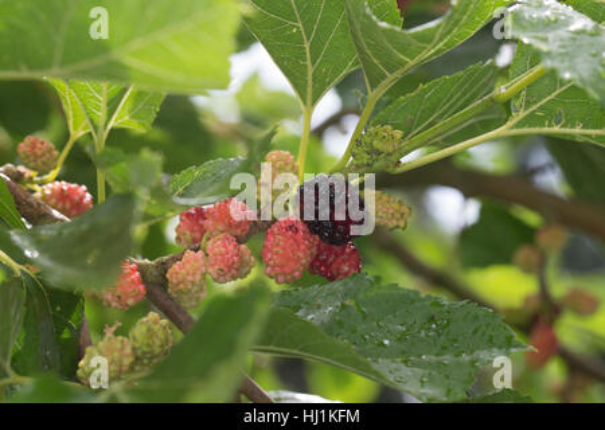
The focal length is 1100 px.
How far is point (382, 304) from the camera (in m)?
0.29
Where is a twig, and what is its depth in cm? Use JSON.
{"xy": [188, 324], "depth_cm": 27.9}
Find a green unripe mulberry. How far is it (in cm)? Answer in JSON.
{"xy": [151, 340], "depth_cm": 26.9}
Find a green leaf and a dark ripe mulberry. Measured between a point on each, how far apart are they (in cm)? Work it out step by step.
Green leaf: pixel (402, 333), depth ≈ 28.7 cm
Dark ripe mulberry: pixel (331, 208), depth ≈ 28.6 cm
Gap in the image plane ≈ 3.7 cm
Depth gap = 28.7 − 28.6 = 0.1 cm
Straight-line distance = √(gap in the image plane² + depth gap²) = √(3.7² + 0.1²) = 3.7 cm
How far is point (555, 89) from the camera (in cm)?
30.1
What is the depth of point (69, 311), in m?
0.29
